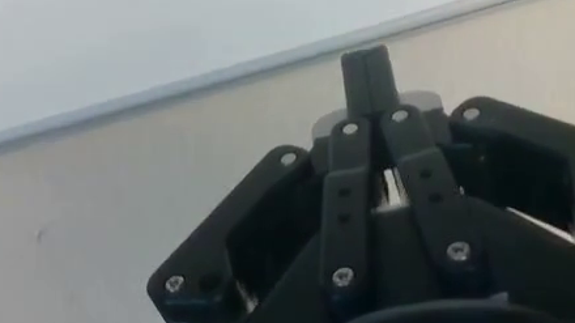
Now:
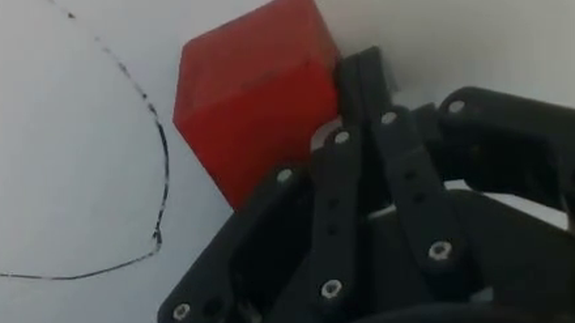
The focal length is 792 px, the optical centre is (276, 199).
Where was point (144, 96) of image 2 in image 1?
out of view
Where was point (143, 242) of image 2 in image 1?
out of view
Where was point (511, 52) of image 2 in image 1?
out of view
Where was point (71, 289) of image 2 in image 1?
out of view
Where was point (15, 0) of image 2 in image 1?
out of view
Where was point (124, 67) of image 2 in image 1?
out of view
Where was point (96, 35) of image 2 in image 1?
out of view
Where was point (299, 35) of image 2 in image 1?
out of view
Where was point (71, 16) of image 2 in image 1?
out of view
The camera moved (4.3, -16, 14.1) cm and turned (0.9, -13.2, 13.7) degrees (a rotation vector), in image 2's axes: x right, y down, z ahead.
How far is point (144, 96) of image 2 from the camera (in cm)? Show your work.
Match in image 1: out of view, so can't triangulate
Estimated depth ≈ 29.2 cm
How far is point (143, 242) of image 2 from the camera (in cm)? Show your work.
Match in image 1: out of view, so can't triangulate
Estimated depth ≈ 34.0 cm
